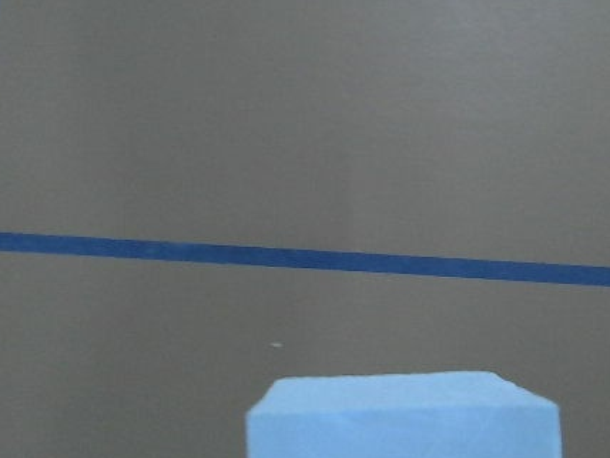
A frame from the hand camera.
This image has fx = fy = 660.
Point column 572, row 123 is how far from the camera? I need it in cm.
about 33.5 cm
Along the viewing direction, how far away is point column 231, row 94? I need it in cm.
about 35.1 cm
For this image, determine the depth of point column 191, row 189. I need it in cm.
about 34.8 cm
